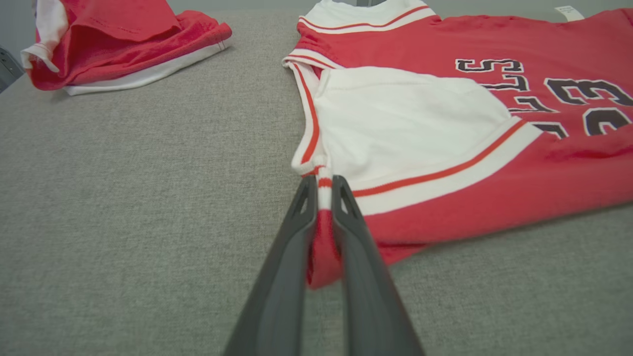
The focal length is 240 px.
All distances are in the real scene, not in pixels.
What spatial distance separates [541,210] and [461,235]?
5.1 cm

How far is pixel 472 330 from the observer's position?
11.0cm

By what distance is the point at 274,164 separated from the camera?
0.155 meters

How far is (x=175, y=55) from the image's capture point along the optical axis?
21.0cm

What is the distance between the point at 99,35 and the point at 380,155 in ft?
0.830

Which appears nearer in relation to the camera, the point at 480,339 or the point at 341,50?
the point at 480,339

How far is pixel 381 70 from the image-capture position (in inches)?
7.40

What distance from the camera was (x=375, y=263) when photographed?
0.222 feet

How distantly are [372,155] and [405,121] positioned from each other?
40 millimetres

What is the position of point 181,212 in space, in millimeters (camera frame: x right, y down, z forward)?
(-78, 24, 138)

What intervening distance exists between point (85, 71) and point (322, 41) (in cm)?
21.1

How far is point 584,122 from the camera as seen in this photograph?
171mm

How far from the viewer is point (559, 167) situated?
14.1 centimetres

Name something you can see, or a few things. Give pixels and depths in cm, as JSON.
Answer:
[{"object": "garment", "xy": [494, 124], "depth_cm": 15.7}]

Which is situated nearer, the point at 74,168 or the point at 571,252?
the point at 571,252

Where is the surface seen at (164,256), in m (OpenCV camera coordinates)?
(-0.080, 0.045, 0.126)

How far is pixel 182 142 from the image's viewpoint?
6.58 inches

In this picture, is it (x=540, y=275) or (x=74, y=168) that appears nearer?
(x=540, y=275)
